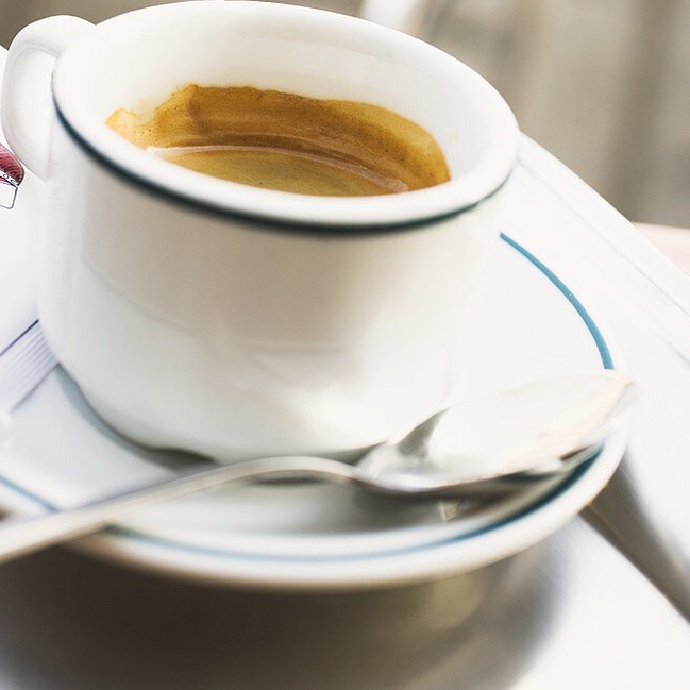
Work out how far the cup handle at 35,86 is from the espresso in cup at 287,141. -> Somewhere around 0.048m.
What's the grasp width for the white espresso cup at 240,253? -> Just about 0.068m.
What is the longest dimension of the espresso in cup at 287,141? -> I'd guess 0.053m.
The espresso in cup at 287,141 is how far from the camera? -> 0.316m, roughly.
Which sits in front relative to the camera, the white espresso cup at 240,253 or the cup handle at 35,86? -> The white espresso cup.
